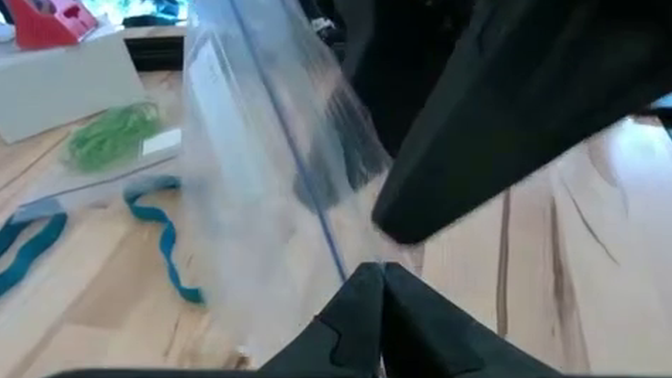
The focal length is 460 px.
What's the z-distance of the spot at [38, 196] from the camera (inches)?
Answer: 16.2 in.
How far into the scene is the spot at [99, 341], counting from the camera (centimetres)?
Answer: 27.3 cm.
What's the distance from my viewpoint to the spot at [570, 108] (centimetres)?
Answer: 9.5 cm.
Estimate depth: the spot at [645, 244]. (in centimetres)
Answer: 28.3 cm.
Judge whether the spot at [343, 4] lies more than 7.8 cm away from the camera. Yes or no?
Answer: Yes.
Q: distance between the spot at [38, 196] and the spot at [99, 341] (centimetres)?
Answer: 20.7 cm.
